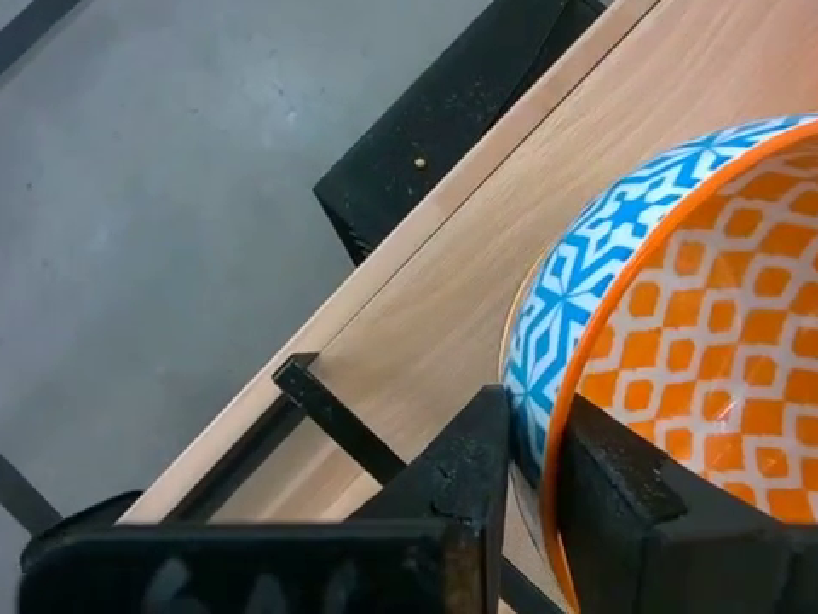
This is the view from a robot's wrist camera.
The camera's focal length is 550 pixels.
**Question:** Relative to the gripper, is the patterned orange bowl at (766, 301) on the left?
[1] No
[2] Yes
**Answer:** 1

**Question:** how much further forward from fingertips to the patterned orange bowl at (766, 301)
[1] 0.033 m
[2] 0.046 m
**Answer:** 2

